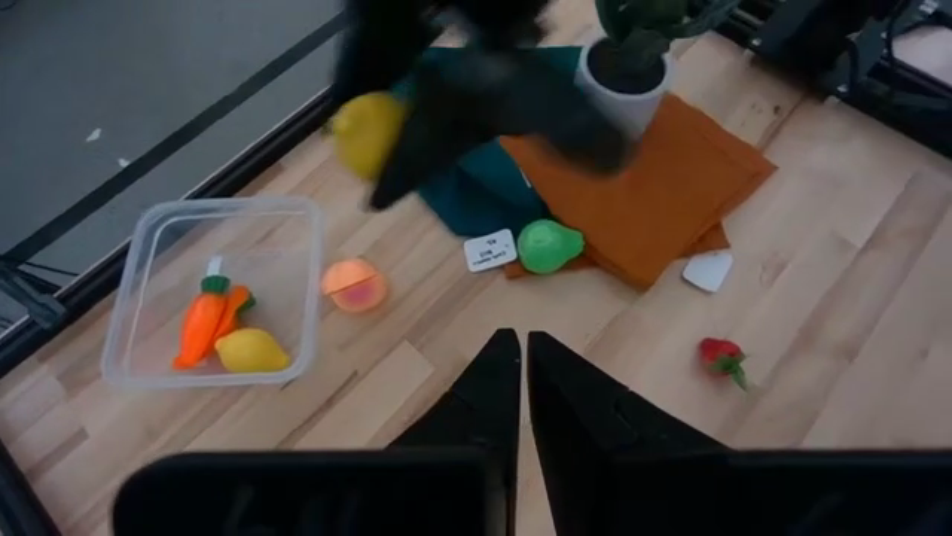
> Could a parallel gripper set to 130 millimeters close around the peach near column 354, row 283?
Yes.
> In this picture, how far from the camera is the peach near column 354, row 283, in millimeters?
432 millimeters.
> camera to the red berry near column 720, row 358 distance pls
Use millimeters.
417 millimeters.
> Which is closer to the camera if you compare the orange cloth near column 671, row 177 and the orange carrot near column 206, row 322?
The orange carrot.
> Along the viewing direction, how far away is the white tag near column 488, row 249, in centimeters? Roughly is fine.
49 centimeters.
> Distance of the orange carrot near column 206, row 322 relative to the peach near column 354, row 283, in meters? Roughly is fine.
0.14 meters.
